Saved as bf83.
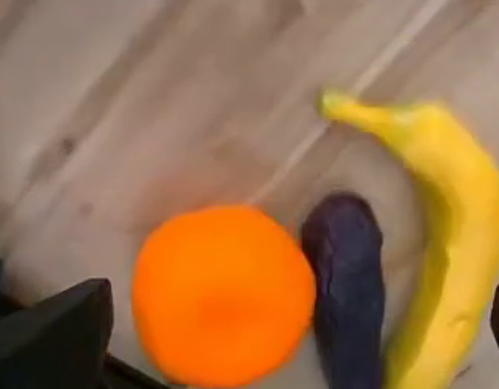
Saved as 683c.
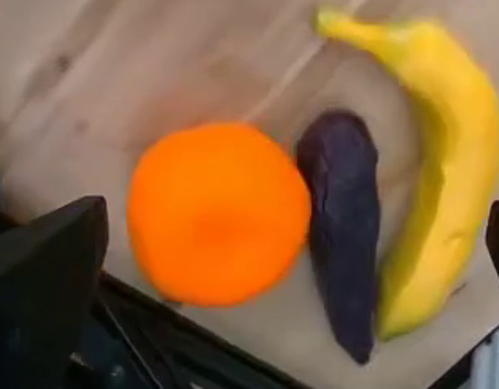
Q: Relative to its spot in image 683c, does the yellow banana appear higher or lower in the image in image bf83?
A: Lower
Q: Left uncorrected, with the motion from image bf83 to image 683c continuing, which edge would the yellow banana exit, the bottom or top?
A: Top
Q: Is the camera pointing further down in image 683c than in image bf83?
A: Yes
